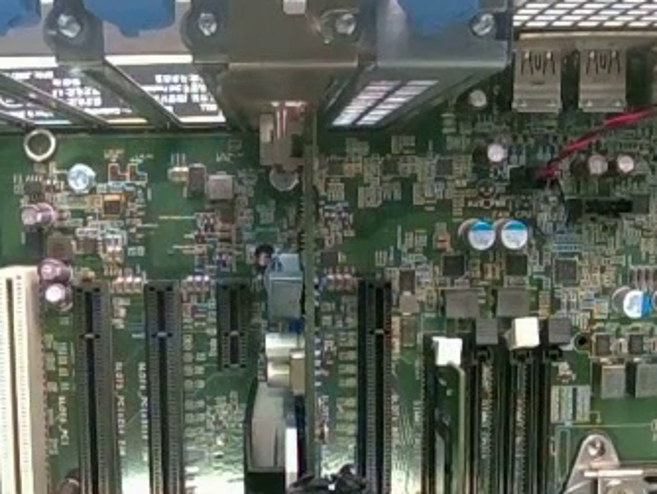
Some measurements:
(1) Tell me the distance from the viewpoint to the spot at pixel (93, 270).
Solution: 8.7 inches.
(2) Give me the depth of the spot at pixel (386, 54).
Solution: 4.5 inches.
(3) From the camera, how far is the spot at pixel (522, 178)?
Solution: 9.0 inches.
(4) Need depth of the spot at pixel (26, 243) from the camera.
Solution: 8.6 inches.
(5) Camera distance of the spot at pixel (150, 170)?
Solution: 8.7 inches.
(6) Depth of the spot at pixel (461, 111) from the viewer?
Solution: 8.9 inches.
